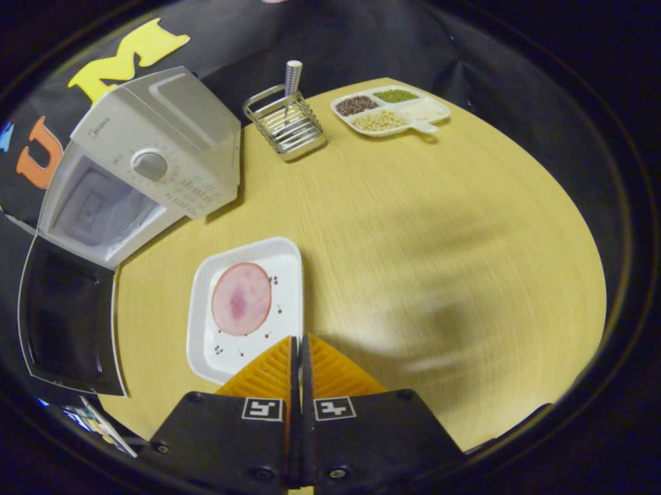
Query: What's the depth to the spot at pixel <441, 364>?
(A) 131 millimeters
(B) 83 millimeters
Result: A
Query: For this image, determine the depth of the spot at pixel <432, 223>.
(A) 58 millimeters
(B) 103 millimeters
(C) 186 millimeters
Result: C
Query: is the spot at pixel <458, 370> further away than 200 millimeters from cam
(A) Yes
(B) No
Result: B
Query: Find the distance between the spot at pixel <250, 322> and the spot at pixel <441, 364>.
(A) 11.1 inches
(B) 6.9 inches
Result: B
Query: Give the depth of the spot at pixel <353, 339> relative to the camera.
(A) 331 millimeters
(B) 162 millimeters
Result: B
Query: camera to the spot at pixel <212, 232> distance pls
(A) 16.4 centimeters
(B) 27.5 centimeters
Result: B
